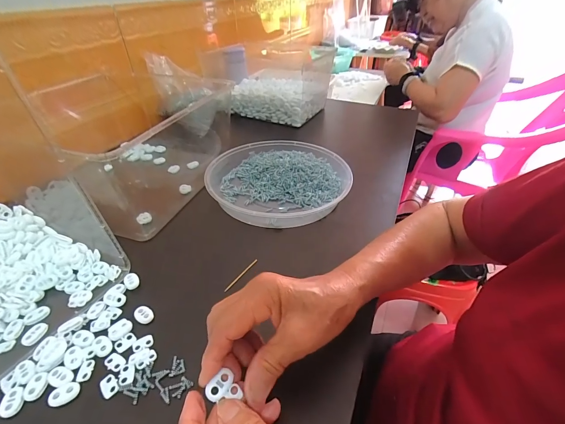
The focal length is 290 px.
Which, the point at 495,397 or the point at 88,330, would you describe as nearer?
the point at 495,397

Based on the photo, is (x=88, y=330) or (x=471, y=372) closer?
(x=471, y=372)

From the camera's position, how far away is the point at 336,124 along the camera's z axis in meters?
0.804

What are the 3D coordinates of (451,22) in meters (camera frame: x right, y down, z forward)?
(0.628, -0.702, 1.065)

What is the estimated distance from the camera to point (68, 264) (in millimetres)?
337

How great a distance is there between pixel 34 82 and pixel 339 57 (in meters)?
1.422

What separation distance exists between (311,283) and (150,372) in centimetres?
17.3

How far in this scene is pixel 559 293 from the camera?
0.638ft

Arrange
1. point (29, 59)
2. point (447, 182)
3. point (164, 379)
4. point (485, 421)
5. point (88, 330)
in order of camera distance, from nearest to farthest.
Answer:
point (485, 421), point (164, 379), point (88, 330), point (29, 59), point (447, 182)

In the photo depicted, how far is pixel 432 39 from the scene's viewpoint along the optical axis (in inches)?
78.80

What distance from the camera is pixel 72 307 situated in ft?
1.005

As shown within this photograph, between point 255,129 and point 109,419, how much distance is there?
2.132 feet

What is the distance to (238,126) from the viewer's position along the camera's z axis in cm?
76.0

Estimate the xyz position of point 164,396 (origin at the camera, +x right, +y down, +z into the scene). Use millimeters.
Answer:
(-101, 158, 246)

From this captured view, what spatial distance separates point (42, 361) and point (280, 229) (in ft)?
0.945

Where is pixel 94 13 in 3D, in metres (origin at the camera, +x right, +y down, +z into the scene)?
(-0.358, -0.378, 0.545)

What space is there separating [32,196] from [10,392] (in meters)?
0.239

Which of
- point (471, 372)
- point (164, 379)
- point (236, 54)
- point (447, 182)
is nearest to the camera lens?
point (471, 372)

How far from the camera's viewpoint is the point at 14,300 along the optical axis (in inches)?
12.08

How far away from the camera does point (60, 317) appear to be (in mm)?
300

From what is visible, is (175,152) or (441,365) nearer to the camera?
(441,365)

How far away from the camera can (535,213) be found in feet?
0.757

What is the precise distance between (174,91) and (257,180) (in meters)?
0.345
